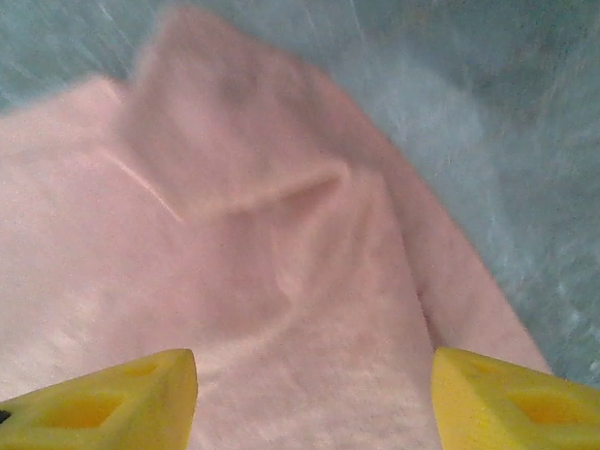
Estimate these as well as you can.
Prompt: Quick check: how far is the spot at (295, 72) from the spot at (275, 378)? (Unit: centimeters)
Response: I get 11cm.

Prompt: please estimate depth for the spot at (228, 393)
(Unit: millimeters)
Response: Its depth is about 149mm.

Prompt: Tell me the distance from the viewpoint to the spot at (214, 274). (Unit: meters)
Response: 0.14m.

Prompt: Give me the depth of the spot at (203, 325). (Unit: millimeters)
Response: Its depth is about 147mm.

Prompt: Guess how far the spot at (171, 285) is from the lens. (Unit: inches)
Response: The spot at (171, 285) sits about 6in away.

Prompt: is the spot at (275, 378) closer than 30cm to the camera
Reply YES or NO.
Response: YES

